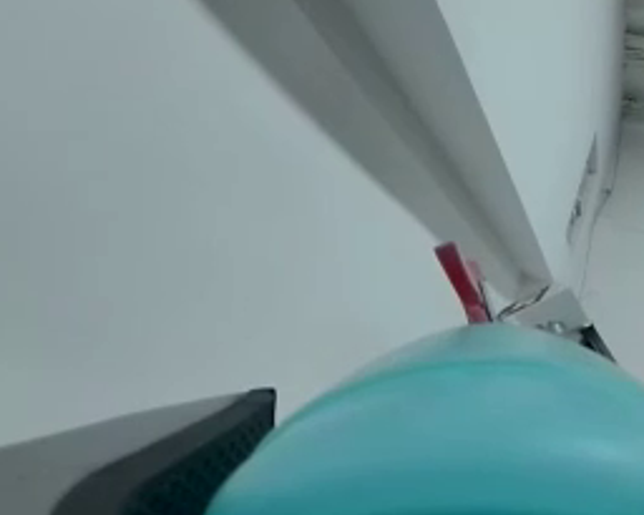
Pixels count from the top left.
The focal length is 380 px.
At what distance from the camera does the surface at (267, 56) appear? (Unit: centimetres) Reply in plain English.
The estimated depth of the surface at (267, 56) from the camera is 45.6 centimetres.
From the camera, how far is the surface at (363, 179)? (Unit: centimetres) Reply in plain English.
The camera sees the surface at (363, 179) at a depth of 66.0 centimetres.
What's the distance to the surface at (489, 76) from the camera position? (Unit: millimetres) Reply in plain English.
The surface at (489, 76) lies at roughly 516 millimetres from the camera.
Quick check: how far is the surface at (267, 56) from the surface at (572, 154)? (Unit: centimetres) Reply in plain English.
distance from the surface at (267, 56) to the surface at (572, 154) is roughly 117.7 centimetres
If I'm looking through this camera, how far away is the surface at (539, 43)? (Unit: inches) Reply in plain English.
The distance from the camera to the surface at (539, 43) is 24.4 inches.
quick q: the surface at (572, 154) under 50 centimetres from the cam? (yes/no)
No
